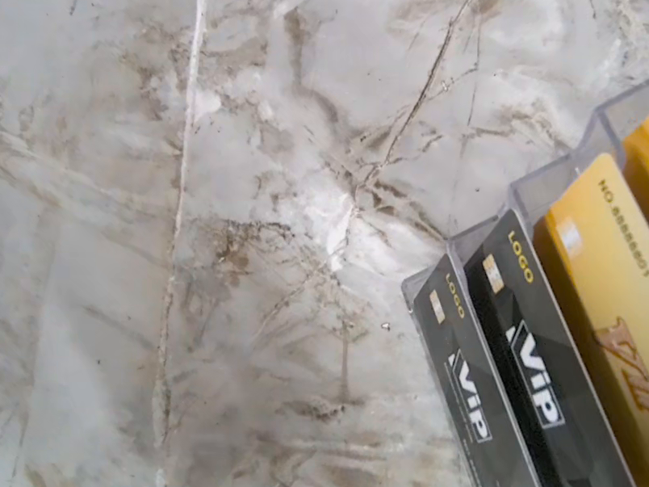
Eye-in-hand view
The distance between the lens and the point at (189, 458) is 0.262 meters.
From where the picture was taken, the point at (587, 412) is about 0.137 meters away.
The distance from the camera to the point at (625, 320) is 0.128 meters.
The direct distance between the point at (625, 320) and the point at (60, 240) works out to 0.297 meters.
From where the picture was taken, the point at (577, 137) is about 0.217 meters away.
Between the point at (475, 92) and the point at (60, 240), the one that lies farther from the camera is the point at (60, 240).
Taking depth into account, the point at (577, 137) and the point at (307, 54) are 0.142 meters apart.
